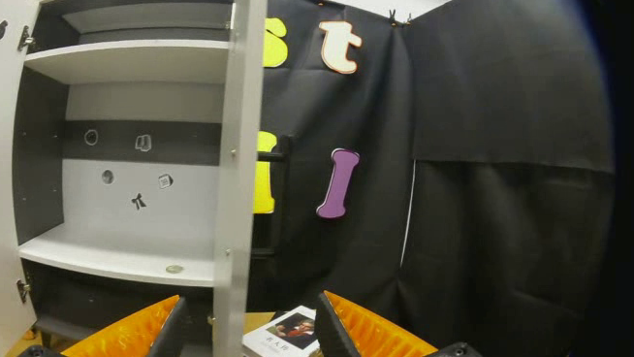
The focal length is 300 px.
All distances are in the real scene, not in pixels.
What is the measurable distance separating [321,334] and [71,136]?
730mm

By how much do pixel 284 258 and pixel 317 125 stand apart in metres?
0.549

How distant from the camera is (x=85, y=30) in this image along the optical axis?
0.482 metres

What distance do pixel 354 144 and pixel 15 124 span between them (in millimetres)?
1048

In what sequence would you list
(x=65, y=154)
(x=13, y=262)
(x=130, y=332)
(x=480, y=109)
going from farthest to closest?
1. (x=480, y=109)
2. (x=65, y=154)
3. (x=13, y=262)
4. (x=130, y=332)

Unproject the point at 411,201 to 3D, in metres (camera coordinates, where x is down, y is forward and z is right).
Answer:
(0.096, 1.150, 0.394)

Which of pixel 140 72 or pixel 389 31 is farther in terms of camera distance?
pixel 389 31

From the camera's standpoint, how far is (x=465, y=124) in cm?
90.8

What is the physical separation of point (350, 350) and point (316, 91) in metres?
1.028

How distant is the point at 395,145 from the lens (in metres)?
1.128

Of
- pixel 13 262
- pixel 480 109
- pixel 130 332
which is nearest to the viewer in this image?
pixel 130 332

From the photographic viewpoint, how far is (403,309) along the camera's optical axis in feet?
3.453

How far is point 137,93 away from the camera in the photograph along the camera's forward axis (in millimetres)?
560

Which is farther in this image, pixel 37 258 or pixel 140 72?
pixel 140 72

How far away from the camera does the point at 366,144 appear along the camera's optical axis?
3.656 ft

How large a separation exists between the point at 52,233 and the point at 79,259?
0.589ft

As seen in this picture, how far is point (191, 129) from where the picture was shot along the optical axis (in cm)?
61.4

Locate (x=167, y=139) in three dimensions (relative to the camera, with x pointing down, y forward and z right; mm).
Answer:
(-107, 596, -331)

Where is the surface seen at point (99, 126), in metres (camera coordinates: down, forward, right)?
(-0.154, 0.537, -0.495)

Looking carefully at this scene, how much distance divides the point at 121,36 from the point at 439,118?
1.080m

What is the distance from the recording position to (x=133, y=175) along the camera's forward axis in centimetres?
57.6

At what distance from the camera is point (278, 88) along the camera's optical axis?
3.231 feet

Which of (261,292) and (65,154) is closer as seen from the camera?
(65,154)
